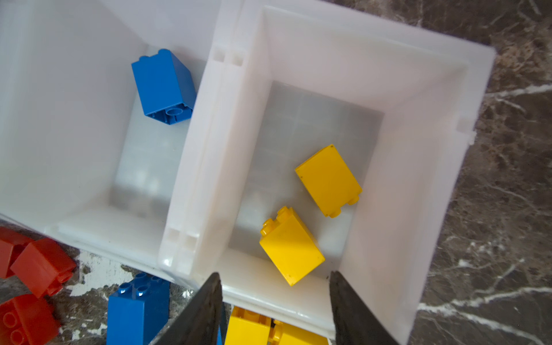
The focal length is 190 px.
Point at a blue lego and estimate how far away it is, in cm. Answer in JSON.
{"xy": [162, 76], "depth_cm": 14.3}
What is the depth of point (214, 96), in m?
0.10
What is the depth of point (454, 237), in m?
0.17
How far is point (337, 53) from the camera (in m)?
0.11
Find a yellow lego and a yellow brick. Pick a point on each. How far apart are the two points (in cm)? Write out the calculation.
Yellow lego: at (325, 174), depth ≈ 13.8 cm
Yellow brick: at (248, 331), depth ≈ 14.7 cm
Difference in the image plane ≈ 12.5 cm
Depth difference = 14.7 - 13.8 = 0.9 cm
Total distance = sqrt(difference in the image plane^2 + depth difference^2) = sqrt(12.5^2 + 0.9^2) = 12.5 cm
